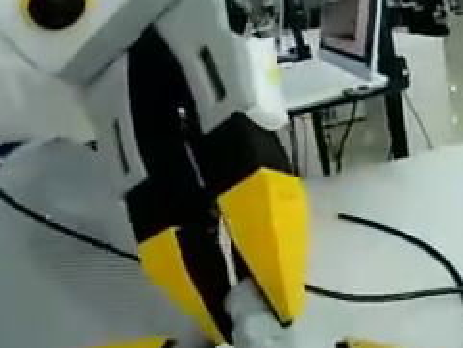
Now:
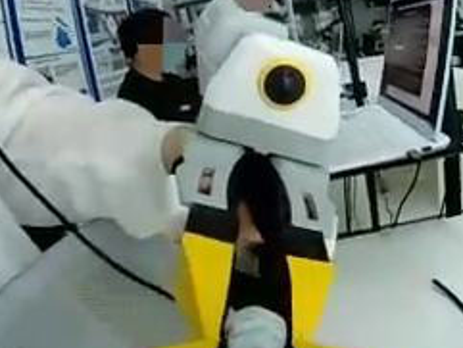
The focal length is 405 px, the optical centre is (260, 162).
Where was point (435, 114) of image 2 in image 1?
[369, 54]
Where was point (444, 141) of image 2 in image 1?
[382, 80]
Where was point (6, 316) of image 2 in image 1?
out of view
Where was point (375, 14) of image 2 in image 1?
out of view
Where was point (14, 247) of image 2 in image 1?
out of view
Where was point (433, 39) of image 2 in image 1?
out of view
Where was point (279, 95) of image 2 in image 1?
moved
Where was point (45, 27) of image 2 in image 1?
out of view
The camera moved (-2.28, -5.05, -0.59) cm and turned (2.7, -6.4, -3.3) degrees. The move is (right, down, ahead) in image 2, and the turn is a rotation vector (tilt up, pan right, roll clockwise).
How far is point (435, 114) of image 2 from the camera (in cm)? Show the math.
In image 1: (369, 54)
Lens distortion: too large to triangulate
Depth ≈ 55.6 cm
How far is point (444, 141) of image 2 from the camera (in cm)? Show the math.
In image 1: (382, 80)
Lens distortion: too large to triangulate
Depth ≈ 55.6 cm
